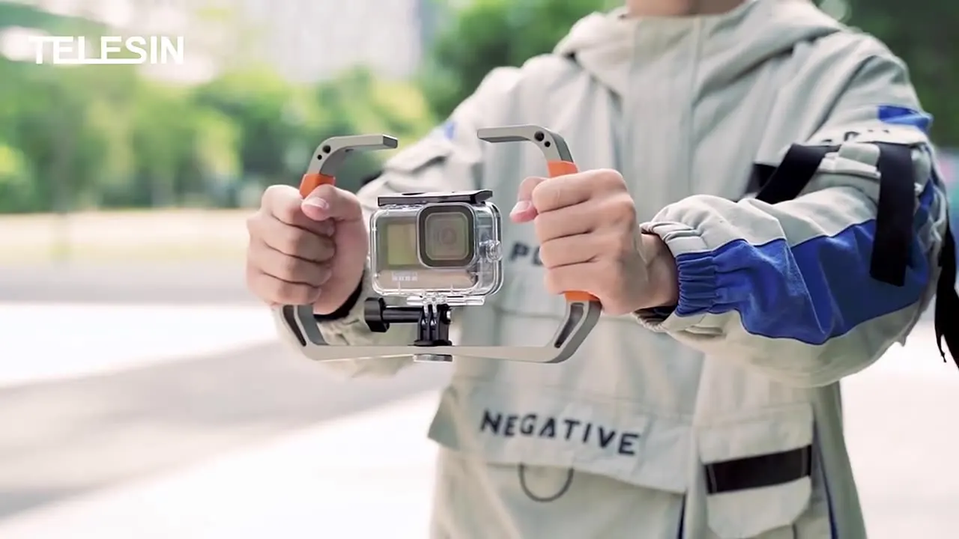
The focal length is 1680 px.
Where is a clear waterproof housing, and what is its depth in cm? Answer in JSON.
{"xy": [437, 248], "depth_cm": 114.0}
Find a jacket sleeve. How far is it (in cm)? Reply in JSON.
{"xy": [809, 248], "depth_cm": 118.8}
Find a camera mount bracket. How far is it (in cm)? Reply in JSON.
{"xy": [434, 314], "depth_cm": 115.5}
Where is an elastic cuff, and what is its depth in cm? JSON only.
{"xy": [688, 278], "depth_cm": 113.0}
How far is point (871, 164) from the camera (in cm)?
125.7
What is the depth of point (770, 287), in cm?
114.7
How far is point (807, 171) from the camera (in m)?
1.261
